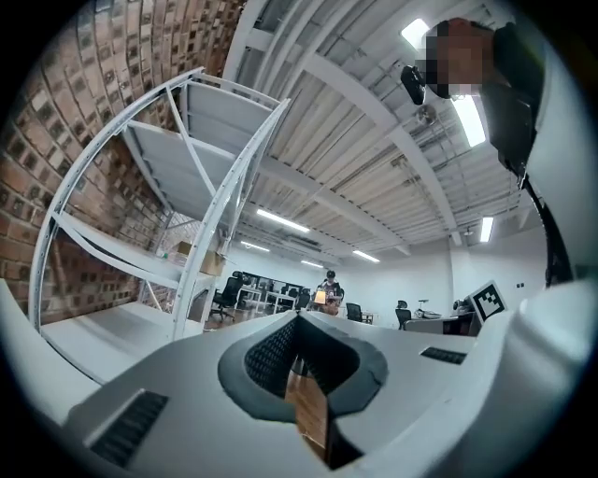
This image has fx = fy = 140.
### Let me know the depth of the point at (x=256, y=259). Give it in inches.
189 in.

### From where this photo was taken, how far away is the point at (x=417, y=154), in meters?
1.17 m.

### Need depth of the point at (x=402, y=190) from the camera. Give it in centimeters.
215 cm.

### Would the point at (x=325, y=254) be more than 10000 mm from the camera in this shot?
No.

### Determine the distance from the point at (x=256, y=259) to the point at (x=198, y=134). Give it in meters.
4.39 m.

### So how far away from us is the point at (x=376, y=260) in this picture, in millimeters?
4034 mm.

